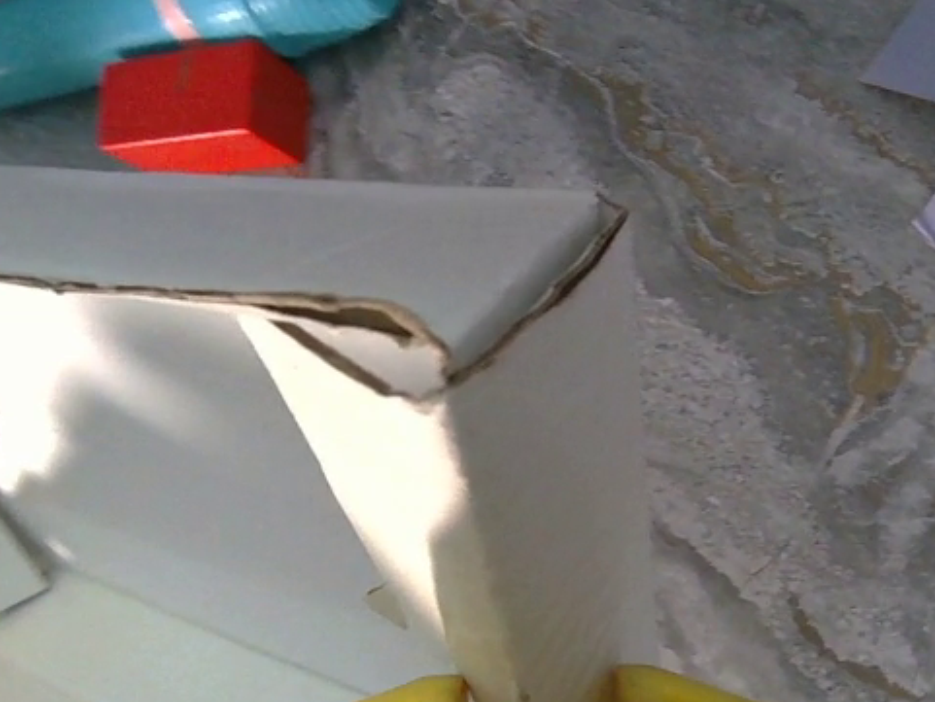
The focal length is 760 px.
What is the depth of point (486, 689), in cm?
8.6
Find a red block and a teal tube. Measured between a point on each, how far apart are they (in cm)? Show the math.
Red block: at (201, 107), depth ≈ 23.6 cm
Teal tube: at (45, 41), depth ≈ 25.6 cm
Gap across the image ≈ 6.9 cm
Depth gap = 25.6 − 23.6 = 2.0 cm
Straight-line distance = √(gap across the image² + depth gap²) = √(6.9² + 2.0²) = 7.2 cm
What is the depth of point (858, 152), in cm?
20.6
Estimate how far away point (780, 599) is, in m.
0.206
